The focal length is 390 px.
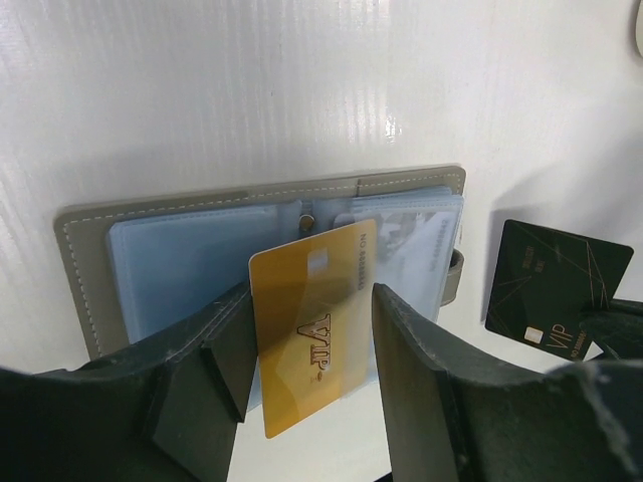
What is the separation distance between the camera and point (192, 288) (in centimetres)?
13.9

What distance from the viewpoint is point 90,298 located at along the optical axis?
0.129m

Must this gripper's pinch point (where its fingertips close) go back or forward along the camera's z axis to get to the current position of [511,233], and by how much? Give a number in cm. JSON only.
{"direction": "forward", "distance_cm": 5.3}

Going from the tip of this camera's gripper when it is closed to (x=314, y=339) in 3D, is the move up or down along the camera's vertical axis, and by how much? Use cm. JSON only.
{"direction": "down", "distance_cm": 2.1}

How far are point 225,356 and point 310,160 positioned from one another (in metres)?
0.075

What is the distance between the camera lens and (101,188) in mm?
116

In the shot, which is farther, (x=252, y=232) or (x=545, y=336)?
(x=545, y=336)

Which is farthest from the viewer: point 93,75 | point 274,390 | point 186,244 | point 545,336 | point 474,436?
point 545,336

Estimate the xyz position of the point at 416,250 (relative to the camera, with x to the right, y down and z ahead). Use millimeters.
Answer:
(38, 2, 166)

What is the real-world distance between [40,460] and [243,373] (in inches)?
3.28

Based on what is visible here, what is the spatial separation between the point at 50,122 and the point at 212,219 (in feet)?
0.168

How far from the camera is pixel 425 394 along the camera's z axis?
0.213 ft

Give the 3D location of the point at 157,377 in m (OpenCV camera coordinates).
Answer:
(-0.028, 0.022, 0.064)

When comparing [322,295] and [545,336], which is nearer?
[322,295]

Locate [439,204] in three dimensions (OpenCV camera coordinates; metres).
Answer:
(0.047, -0.017, 0.162)

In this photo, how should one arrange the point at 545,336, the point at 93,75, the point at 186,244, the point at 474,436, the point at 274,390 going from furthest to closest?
1. the point at 545,336
2. the point at 274,390
3. the point at 186,244
4. the point at 93,75
5. the point at 474,436

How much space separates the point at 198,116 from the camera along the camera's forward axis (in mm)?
119

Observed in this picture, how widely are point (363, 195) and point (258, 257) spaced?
0.055 metres

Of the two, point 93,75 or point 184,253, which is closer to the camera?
point 93,75

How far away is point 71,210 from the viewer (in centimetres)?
11.5

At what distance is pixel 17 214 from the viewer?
10.9 cm

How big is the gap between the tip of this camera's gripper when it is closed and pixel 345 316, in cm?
2.0

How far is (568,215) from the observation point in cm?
23.6

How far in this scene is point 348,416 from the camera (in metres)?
0.229

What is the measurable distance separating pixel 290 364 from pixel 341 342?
2.3 cm

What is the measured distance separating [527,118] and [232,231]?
14.7 cm

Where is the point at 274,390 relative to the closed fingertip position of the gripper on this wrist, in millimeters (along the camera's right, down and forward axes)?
(-15, 40, 2)
